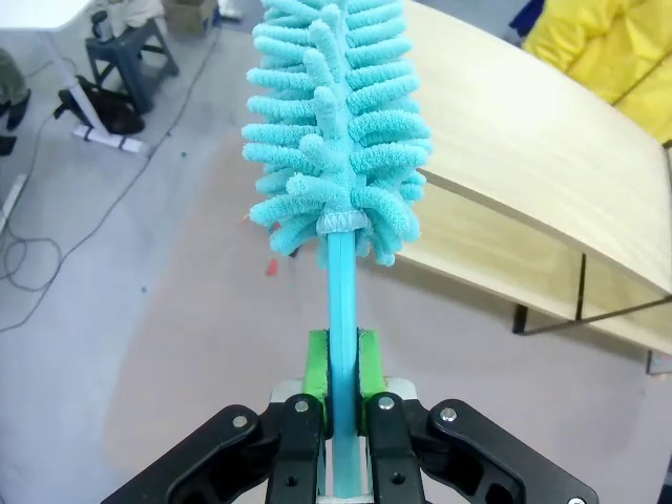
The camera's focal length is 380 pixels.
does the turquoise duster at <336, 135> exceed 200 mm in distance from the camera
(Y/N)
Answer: N
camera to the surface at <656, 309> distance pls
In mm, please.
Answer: 477 mm
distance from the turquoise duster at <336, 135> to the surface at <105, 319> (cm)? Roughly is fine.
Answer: 148 cm
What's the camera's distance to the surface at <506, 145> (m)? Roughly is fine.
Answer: 0.28 m
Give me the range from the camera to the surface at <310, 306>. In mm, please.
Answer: 565 mm
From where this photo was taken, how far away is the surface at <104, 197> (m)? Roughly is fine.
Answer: 1.41 m
